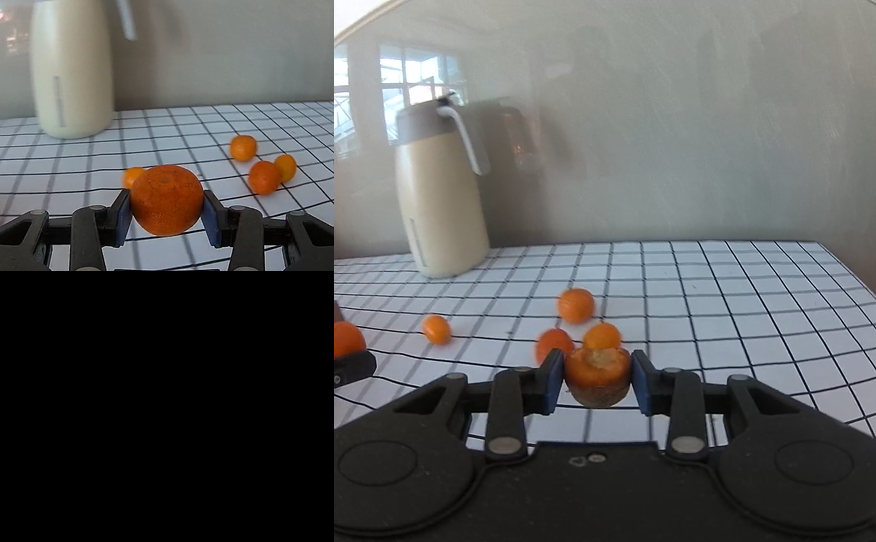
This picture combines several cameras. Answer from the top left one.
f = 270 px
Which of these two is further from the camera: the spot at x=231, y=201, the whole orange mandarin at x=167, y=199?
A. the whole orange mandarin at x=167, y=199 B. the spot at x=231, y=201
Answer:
B
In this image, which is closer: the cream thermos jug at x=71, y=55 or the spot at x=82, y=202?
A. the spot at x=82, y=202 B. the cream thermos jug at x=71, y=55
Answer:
A
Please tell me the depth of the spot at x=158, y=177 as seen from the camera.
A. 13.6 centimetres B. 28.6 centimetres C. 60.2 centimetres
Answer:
A
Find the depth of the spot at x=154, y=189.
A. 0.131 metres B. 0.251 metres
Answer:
A
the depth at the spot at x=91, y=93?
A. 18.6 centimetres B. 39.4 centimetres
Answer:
B
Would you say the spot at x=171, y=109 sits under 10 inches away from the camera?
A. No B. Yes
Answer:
A
